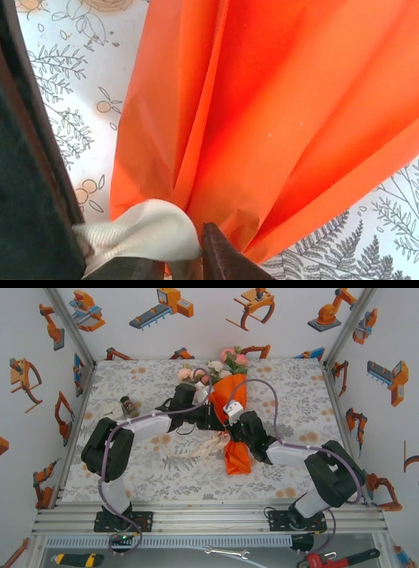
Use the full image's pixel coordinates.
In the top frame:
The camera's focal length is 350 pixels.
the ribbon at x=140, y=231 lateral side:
left
